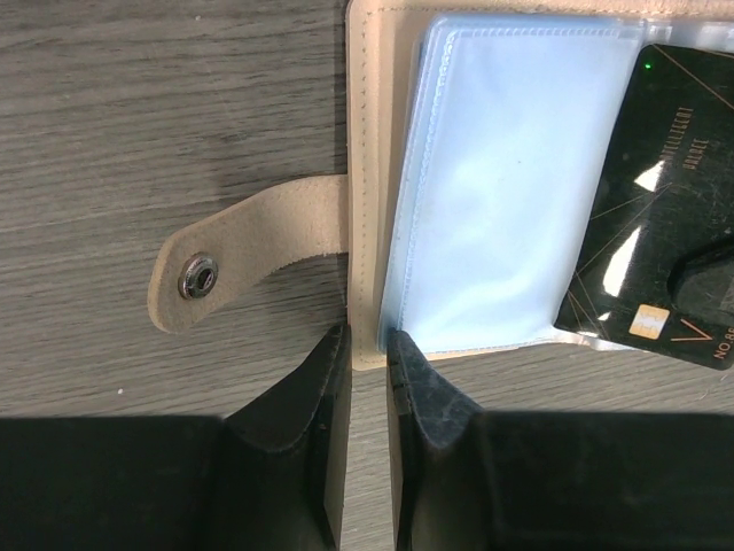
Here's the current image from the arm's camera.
### Find how much deeper the point at (323, 327) is than the point at (109, 210) in this image. Give it in inches.
1.2 in

### The point at (65, 118) vs the point at (539, 167), which is nearer the lens?
The point at (65, 118)

### Quick one: the point at (17, 202) or the point at (91, 377), which is farther out from the camera?
The point at (91, 377)

